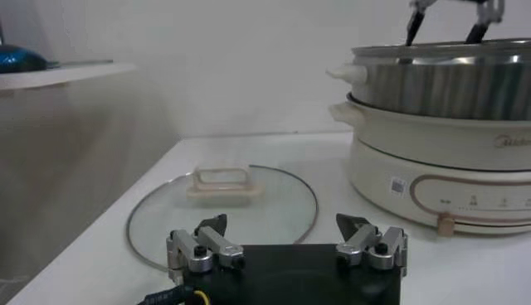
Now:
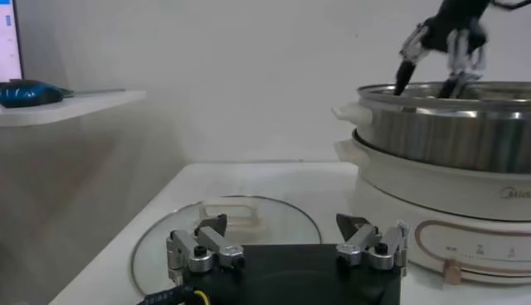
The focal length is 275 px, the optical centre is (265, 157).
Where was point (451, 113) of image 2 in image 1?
[448, 61]
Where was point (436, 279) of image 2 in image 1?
[429, 232]
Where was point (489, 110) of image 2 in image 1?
[487, 55]
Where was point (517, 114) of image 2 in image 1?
[515, 58]
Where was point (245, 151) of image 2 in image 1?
[239, 123]
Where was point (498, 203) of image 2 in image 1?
[493, 153]
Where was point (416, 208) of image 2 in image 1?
[412, 163]
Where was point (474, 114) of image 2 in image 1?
[472, 60]
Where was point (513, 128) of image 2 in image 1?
[511, 72]
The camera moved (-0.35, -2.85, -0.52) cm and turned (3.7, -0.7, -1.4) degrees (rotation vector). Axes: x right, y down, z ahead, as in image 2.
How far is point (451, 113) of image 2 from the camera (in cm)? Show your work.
In image 1: (448, 61)
Lens distortion: small
Without the rotation = (448, 61) rotated by (-3.7, 0.7, 1.4) degrees = (451, 84)
Shift in y = 84 - 113 = -29 px
Pixels from centre = 84 - 157 = -73 px
Depth = (focal length * move down - pixels from centre * move ahead) / shift = (275 * (-2.85) - (-73) * (-0.52)) / (-29) = (-783.75 - 37.96) / (-29) = -821.71 / (-29) = 28.3 cm
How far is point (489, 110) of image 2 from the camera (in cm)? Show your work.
In image 1: (487, 55)
Lens distortion: small
Without the rotation = (487, 55) rotated by (-3.7, 0.7, 1.4) degrees = (490, 79)
Shift in y = 79 - 110 = -31 px
Pixels from centre = 79 - 157 = -78 px
Depth = (focal length * move down - pixels from centre * move ahead) / shift = (275 * (-2.85) - (-78) * (-0.52)) / (-31) = (-783.75 - 40.56) / (-31) = -824.31 / (-31) = 26.6 cm
